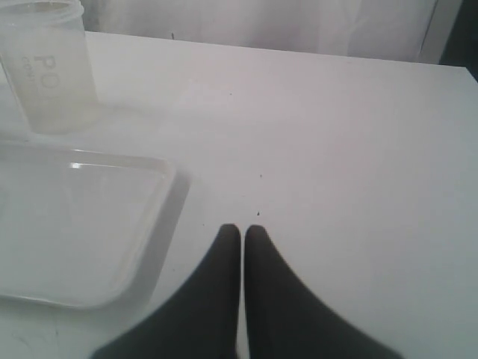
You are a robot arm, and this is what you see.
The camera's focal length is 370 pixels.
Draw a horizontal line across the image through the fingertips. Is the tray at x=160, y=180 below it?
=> No.
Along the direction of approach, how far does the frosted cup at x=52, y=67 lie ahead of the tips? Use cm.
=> 32.3 cm along the approach axis.
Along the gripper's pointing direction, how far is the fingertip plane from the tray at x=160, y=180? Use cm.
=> Close to 25.7 cm.
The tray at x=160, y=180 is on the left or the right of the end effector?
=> It's left for the tray at x=160, y=180.
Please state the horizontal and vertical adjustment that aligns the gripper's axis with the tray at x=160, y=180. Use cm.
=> In the gripper's frame, pointing the fingers straight at the tray at x=160, y=180 calls for a shift of 8.0 cm to the left and 7.9 cm down.
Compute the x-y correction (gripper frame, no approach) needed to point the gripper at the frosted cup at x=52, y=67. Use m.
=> It's 0.203 m to the left and 0.028 m up.
